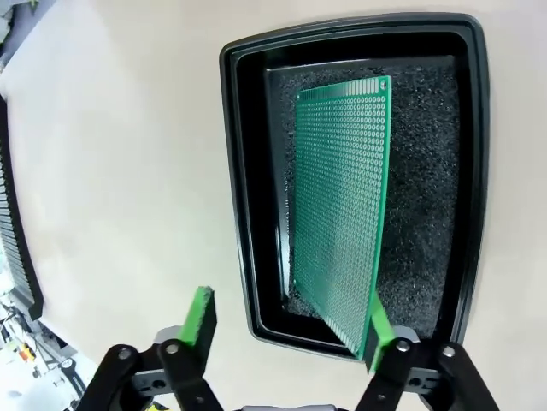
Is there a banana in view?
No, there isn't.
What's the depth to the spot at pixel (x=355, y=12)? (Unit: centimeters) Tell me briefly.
It's about 14.7cm away.
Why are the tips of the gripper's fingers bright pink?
They aren't pink; the fingertips are bright green.
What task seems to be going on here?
The gripper seems to be putting a perforated circuit board into a tray or taking it out.
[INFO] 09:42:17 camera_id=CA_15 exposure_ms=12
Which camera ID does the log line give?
CA_15
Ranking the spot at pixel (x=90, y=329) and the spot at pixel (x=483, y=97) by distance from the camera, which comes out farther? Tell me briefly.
The spot at pixel (x=90, y=329), by depth.
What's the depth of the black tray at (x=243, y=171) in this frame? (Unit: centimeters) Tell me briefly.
Around 17.4cm.
